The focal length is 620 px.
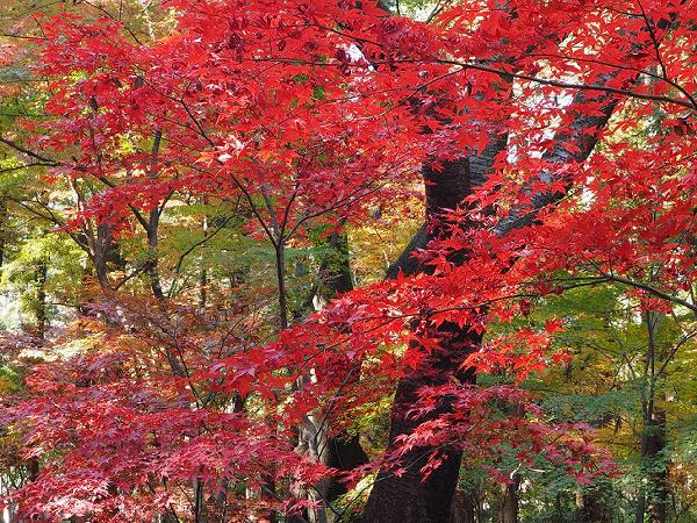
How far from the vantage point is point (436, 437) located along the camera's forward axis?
14.8 ft

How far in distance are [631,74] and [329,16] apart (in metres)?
1.44

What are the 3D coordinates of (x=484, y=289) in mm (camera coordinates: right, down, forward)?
(827, 172, 3766)

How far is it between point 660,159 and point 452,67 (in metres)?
1.25

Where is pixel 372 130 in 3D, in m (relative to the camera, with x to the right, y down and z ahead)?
(0.16, -0.86, 4.08)

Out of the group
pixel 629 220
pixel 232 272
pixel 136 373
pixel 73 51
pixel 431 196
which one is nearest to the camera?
pixel 629 220

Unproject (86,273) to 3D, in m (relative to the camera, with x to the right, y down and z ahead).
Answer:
(-5.57, 0.26, 13.22)

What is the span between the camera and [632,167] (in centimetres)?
344

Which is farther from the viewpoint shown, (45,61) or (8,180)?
(8,180)

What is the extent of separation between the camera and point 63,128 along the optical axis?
5180 millimetres

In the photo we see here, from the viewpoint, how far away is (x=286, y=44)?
274cm

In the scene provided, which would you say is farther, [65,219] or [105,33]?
[65,219]

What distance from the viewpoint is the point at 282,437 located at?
16.2 feet

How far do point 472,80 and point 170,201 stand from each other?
963 cm

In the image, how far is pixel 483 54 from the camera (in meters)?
2.54

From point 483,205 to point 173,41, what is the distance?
2.46 meters

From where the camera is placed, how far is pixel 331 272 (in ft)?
32.4

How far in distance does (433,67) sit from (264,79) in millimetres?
885

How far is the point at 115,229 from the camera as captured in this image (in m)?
7.00

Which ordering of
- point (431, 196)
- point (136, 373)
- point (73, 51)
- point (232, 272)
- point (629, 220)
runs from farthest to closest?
point (232, 272) > point (136, 373) > point (431, 196) > point (73, 51) > point (629, 220)

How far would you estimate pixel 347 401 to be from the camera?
557 centimetres

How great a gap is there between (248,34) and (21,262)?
12.5m

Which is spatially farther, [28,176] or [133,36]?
[28,176]
